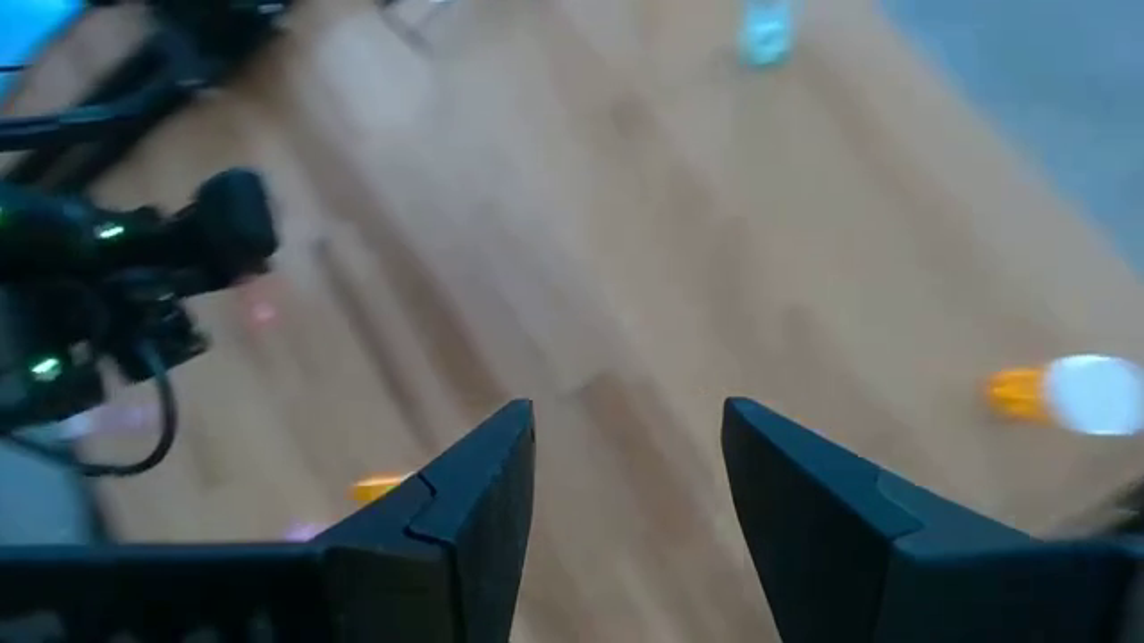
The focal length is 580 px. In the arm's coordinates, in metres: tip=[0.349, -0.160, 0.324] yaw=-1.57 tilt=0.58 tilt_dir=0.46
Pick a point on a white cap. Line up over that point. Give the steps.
White cap: at (1094, 383)
Where the gripper would land: (711, 417)
Error right in the picture ≈ 0.137 m
Error up in the picture ≈ 0.013 m
Picture right, in the arm's axes = (cos(yaw), sin(yaw)) = (cos(-1.57), sin(-1.57)) = (0.001, -1.000)
Picture up, in the arm's axes = (-sin(yaw), cos(yaw)) = (1.000, 0.001)
Move = error right × picture right + error up × picture up = 0.137 × (0.001, -1.000) + 0.013 × (1.000, 0.001) = (0.013, -0.137) m
New position = tip + move = (0.349, -0.160) + (0.013, -0.137) = (0.362, -0.297) m
Length of the move = √(0.013² + (-0.137)²) = 0.138 m
Already lined up (within 0.02 m)? 0.138 ≥ 0.02, so no
